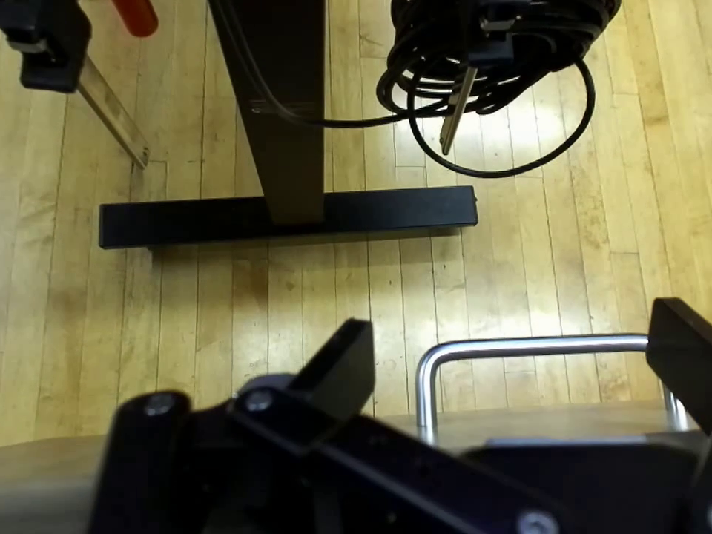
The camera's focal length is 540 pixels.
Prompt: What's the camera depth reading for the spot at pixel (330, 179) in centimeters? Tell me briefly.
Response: 99.9 cm.

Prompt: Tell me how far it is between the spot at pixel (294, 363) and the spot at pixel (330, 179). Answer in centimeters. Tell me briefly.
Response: Around 33.6 cm, point to point.

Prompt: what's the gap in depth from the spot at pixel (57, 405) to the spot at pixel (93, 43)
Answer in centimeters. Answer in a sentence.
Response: The spot at pixel (93, 43) sits 14.5 cm further back.

